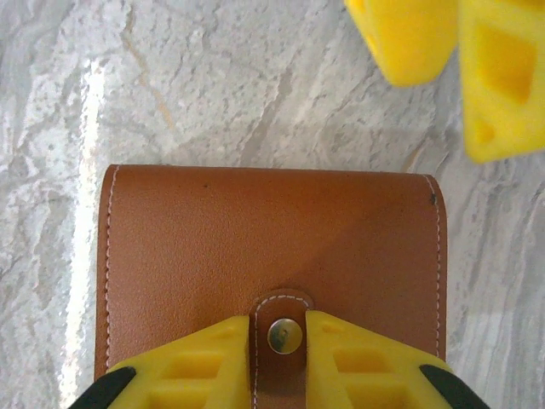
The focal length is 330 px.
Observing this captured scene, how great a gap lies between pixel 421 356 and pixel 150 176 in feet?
0.27

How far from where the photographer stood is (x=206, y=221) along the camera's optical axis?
95 mm

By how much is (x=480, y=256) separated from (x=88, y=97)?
15.9 centimetres

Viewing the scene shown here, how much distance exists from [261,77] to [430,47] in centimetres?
5.9

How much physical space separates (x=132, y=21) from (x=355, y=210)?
0.341ft

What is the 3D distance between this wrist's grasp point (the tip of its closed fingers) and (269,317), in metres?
0.005

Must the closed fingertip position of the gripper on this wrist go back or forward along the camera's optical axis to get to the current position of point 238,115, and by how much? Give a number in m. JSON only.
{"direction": "forward", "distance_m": 0.029}

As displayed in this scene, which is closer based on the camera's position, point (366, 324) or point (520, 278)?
point (366, 324)

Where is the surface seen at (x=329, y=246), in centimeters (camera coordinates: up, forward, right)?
(-1.2, 9.8, 1.7)

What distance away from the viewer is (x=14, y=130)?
11.3 centimetres

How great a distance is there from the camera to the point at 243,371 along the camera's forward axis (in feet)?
0.22

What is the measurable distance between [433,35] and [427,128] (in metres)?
0.05

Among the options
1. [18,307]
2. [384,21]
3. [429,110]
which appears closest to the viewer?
[384,21]

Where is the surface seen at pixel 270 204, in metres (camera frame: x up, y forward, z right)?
(0.000, 0.098, -0.001)

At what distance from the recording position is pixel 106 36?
11.8 cm

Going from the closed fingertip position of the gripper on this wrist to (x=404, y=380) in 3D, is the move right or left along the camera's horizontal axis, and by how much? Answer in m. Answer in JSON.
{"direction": "right", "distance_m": 0.022}

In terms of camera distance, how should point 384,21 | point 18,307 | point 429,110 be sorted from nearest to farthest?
point 384,21 < point 18,307 < point 429,110

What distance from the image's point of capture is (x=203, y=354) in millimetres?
71

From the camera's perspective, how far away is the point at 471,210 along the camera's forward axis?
0.13m

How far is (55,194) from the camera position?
0.11 m

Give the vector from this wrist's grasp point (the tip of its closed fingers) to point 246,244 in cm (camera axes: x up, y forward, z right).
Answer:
(2.4, 0.2, -0.9)

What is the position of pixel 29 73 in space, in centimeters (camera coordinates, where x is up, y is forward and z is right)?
(4.6, 11.4, -8.5)

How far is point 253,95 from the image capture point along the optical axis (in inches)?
4.87

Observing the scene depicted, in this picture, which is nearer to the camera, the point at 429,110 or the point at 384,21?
the point at 384,21

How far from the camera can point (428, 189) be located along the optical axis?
0.347ft

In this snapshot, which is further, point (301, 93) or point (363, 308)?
point (301, 93)
